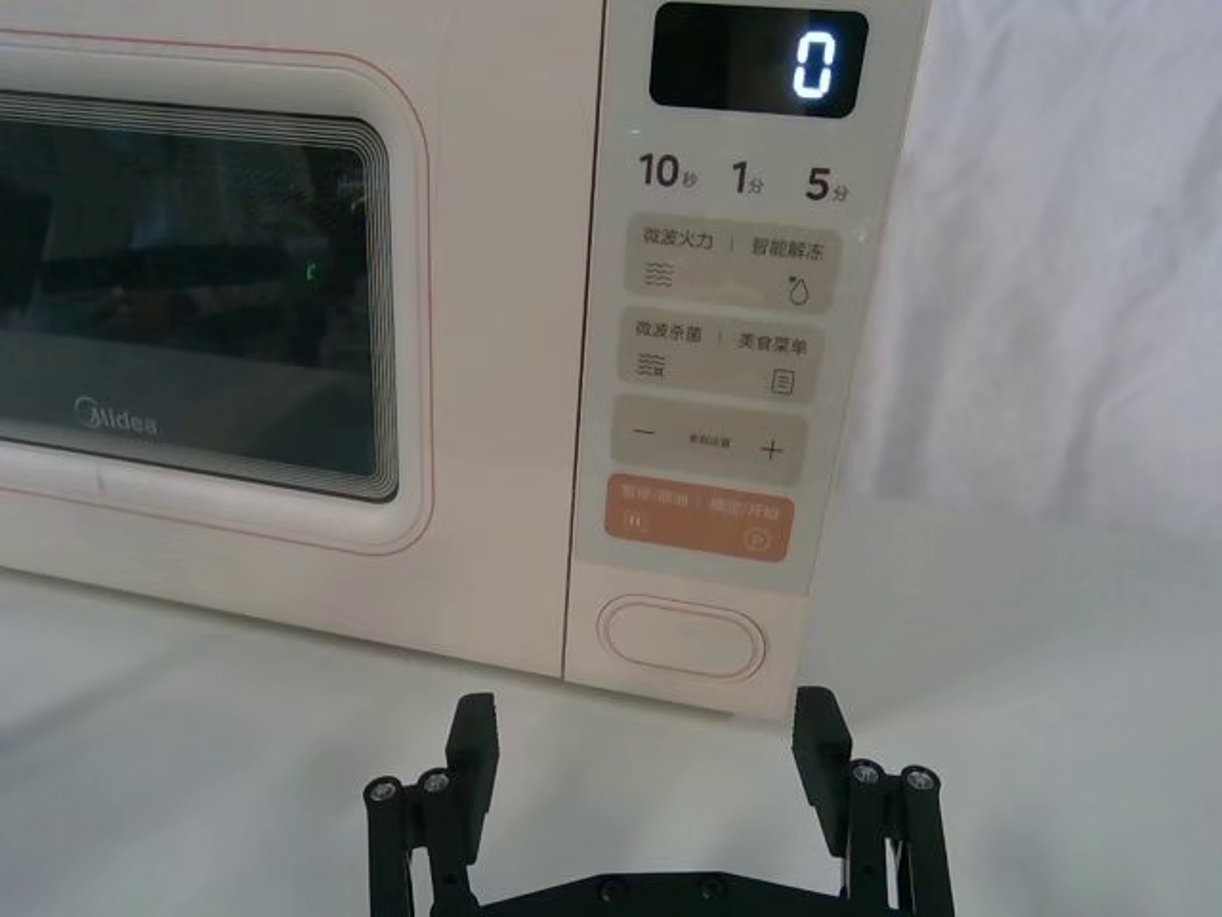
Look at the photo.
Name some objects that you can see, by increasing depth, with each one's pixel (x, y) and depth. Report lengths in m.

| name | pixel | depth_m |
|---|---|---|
| white microwave oven | [526, 335] | 0.230 |
| white curtain | [1045, 337] | 0.502 |

